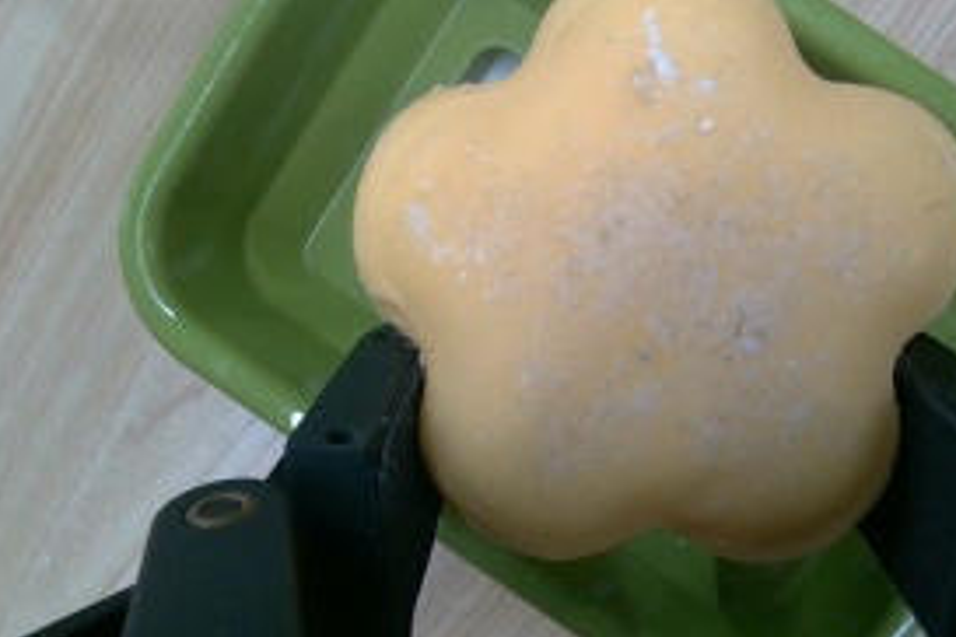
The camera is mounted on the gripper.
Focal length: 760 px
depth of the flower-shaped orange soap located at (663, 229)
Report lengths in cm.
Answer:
6.3
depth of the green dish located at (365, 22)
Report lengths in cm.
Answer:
11.9
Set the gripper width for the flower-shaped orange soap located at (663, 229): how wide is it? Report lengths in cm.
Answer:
5.5
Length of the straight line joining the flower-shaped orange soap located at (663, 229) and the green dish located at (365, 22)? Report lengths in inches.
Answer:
3.2
